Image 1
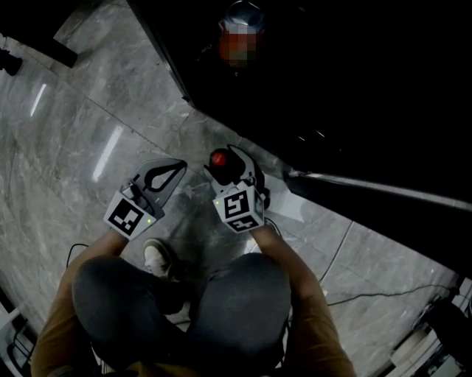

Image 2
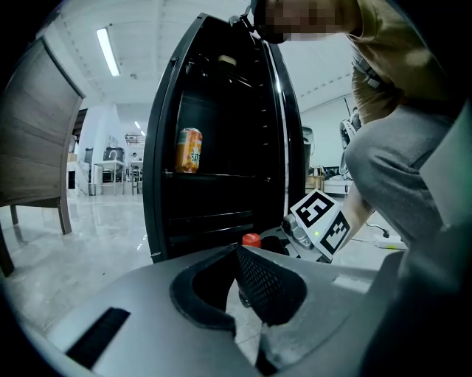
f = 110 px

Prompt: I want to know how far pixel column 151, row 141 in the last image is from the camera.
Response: 0.157 m.

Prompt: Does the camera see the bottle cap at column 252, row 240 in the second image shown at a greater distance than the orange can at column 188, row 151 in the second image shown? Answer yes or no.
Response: No.

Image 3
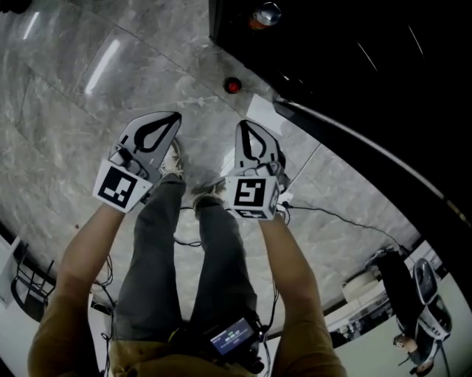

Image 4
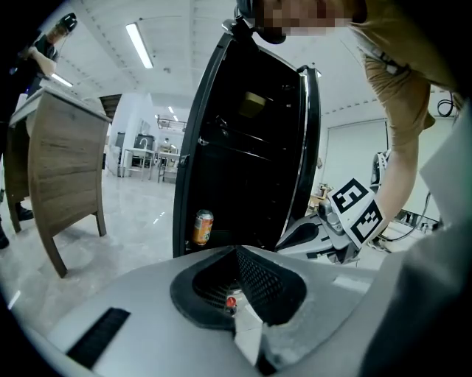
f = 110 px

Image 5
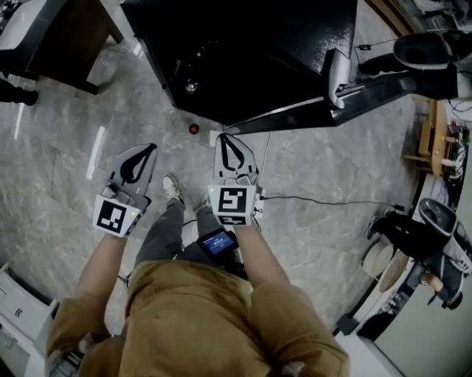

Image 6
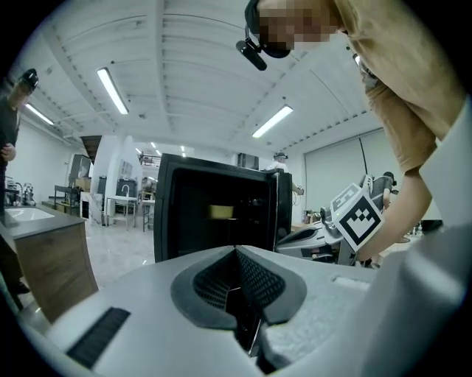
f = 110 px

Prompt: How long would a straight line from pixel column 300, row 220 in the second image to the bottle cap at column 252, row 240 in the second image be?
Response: 0.086 m.

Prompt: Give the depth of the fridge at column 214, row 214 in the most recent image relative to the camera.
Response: 0.452 m.

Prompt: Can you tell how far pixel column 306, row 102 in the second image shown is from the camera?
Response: 2.443 m.

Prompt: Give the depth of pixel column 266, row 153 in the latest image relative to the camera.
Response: 4.064 m.

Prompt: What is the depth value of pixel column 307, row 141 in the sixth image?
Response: 2.899 m.

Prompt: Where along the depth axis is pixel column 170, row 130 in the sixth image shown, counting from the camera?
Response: 2.578 m.

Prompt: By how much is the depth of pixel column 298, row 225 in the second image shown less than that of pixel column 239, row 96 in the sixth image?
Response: 1.600 m.

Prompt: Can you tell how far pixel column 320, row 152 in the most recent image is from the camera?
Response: 2.667 m.

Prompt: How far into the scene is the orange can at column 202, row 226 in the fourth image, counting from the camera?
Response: 0.341 m.

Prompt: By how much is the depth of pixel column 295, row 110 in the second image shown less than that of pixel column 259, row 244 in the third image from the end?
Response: 0.140 m.

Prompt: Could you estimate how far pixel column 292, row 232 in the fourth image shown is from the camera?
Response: 0.198 m.

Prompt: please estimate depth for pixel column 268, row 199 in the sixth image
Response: 0.387 m.

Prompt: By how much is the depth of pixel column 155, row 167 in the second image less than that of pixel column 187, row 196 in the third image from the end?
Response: 0.099 m.

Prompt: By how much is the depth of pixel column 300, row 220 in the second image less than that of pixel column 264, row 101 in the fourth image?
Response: 0.269 m.

